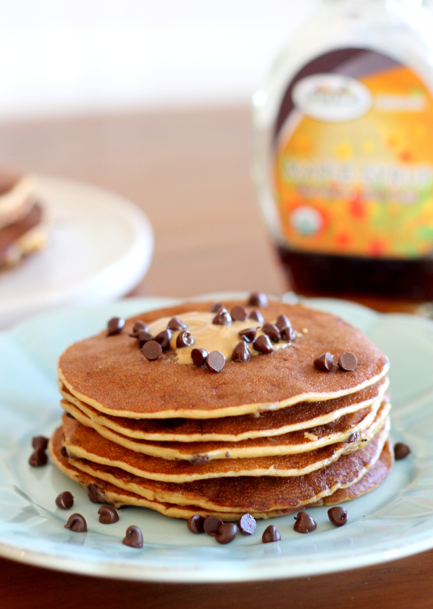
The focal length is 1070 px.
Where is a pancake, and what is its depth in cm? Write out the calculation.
Position in the image: (228, 388)
Edge pixels: (62, 381), (387, 359)
Apparent size = sqrt((387 - 62)^2 + (381 - 359)^2) = 326 px
Physical size ≈ 10.8 cm
Distance = focal length * physical size / apparent size = 1070 * 10.8 / 326 = 35.4 cm
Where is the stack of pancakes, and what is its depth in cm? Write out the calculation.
Position in the image: (225, 421)
Edge pixels: (54, 433), (388, 418)
Apparent size = sqrt((388 - 54)^2 + (433 - 418)^2) = 334 px
Physical size ≈ 10.9 cm
Distance = focal length * physical size / apparent size = 1070 * 10.9 / 334 = 34.9 cm
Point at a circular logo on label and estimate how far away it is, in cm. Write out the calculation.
Position in the image: (331, 97)
Edge pixels: (292, 94), (371, 101)
Apparent size = sqrt((371 - 292)^2 + (101 - 94)^2) = 79 px
Physical size ≈ 3.8 cm
Distance = focal length * physical size / apparent size = 1070 * 3.8 / 79 = 51.5 cm
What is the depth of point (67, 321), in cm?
47.0
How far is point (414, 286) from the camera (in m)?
0.53
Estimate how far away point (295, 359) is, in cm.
36.5
